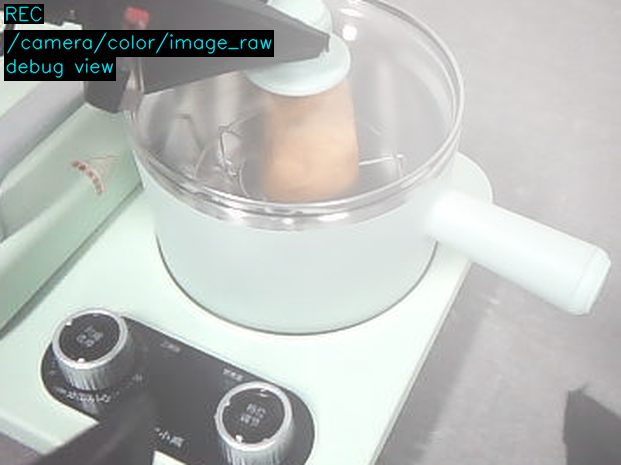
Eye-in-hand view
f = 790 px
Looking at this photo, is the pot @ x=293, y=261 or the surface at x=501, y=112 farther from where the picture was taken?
The surface at x=501, y=112 is the more distant one.
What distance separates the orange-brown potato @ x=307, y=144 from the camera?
About 36.2 centimetres from the camera.
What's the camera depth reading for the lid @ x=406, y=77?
I'd say 39.6 centimetres.
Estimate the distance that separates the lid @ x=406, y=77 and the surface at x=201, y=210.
About 13.2 centimetres apart.
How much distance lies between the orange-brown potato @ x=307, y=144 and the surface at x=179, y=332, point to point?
I'd say 11.4 centimetres.
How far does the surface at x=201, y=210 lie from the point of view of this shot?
Roughly 33.5 centimetres from the viewpoint.
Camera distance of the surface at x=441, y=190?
35.7 centimetres or so.
